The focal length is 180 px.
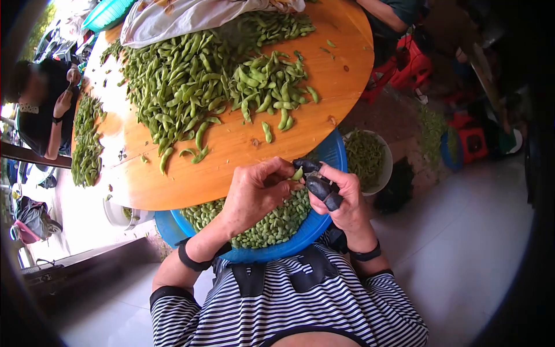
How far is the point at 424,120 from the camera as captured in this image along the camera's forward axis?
1.159 m

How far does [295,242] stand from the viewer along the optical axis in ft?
1.180

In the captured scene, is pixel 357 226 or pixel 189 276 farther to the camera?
pixel 189 276

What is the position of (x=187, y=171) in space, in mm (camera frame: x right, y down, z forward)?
(-158, 15, 321)

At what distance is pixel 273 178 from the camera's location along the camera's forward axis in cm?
27.4

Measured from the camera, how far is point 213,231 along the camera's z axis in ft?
0.760

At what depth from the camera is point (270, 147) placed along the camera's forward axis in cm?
32.7

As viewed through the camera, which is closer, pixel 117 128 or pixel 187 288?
pixel 187 288

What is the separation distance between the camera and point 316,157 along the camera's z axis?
0.459 metres

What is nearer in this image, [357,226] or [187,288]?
[357,226]

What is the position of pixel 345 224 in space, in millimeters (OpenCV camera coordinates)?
(108, 86, 222)

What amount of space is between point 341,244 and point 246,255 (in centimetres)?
20.8

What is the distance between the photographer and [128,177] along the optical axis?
1.037ft

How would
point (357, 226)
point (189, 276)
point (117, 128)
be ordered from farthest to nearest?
point (117, 128) → point (189, 276) → point (357, 226)

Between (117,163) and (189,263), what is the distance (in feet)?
0.980

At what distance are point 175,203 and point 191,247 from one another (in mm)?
116

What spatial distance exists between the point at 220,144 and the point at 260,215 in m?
0.166

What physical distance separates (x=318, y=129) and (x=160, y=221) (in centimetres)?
98.3

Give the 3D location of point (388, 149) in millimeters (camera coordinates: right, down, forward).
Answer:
(619, -72, 760)

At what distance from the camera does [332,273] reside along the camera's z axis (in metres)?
0.223

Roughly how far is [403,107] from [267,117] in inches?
60.99

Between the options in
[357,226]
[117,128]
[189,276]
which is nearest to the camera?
[357,226]

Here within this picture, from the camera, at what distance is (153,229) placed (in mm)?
1029
